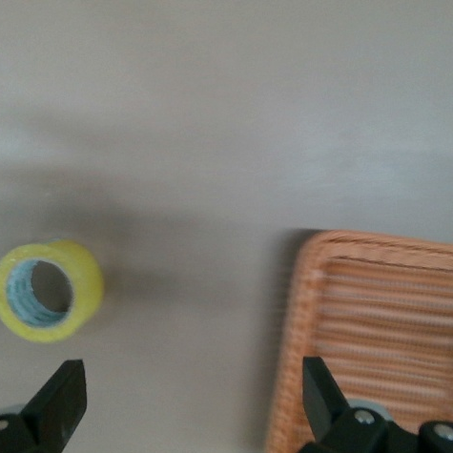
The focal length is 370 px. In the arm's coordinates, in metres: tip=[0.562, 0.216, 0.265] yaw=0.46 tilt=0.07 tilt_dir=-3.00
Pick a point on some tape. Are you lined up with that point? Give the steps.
Tape: pixel (37, 323)
Spot straight below the gripper: (222, 261)
Gap right in the picture ≈ -0.191 m
Gap up in the picture ≈ -0.057 m
Picture right, in the arm's axes = (cos(yaw), sin(yaw)) = (cos(0.46), sin(0.46)) = (0.896, 0.444)
Picture up, in the arm's axes = (-sin(yaw), cos(yaw)) = (-0.444, 0.896)
Move = gap right * picture right + gap up * picture up = -0.191 * (0.896, 0.444) + (-0.057) * (-0.444, 0.896) = (-0.146, -0.136) m
New position = tip + move = (0.562, 0.216) + (-0.146, -0.136) = (0.416, 0.080) m
Length of the move = sqrt((-0.146)^2 + (-0.136)^2) = 0.200 m
Lined up (within 0.02 m)? 0.200 >= 0.02, so no
